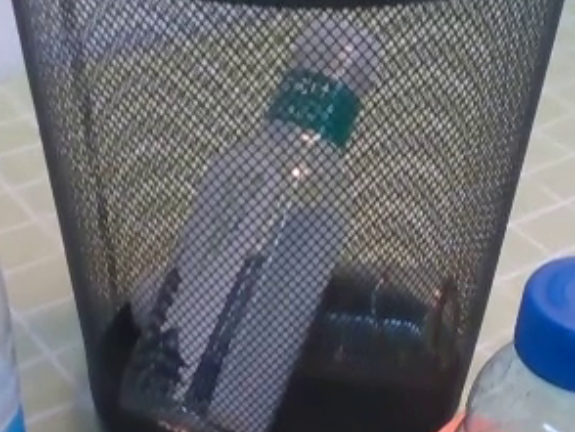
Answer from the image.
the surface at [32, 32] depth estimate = 17 inches.
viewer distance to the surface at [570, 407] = 13 inches.
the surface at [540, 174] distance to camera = 30 inches.
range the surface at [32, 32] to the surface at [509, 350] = 8 inches.
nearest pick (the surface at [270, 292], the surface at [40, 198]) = The surface at [270, 292].
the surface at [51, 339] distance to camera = 25 inches.
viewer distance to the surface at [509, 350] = 14 inches.
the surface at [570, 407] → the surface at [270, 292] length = 6 inches.
